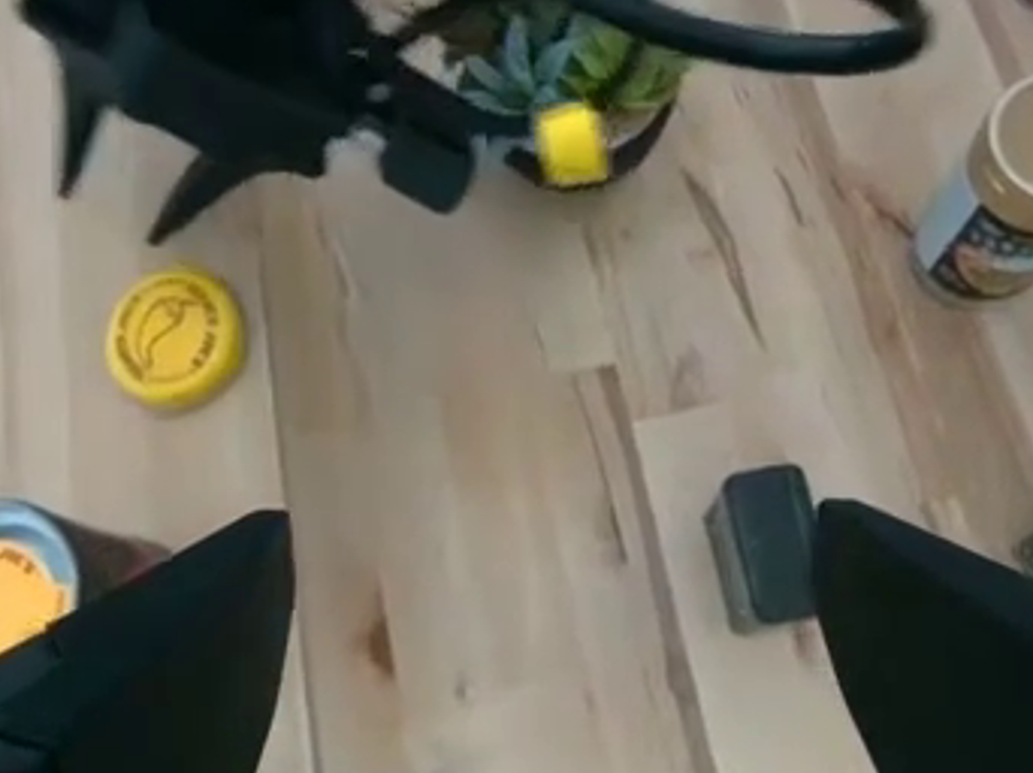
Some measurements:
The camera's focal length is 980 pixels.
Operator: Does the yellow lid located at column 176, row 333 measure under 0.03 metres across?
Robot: no
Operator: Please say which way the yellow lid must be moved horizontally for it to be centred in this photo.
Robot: right
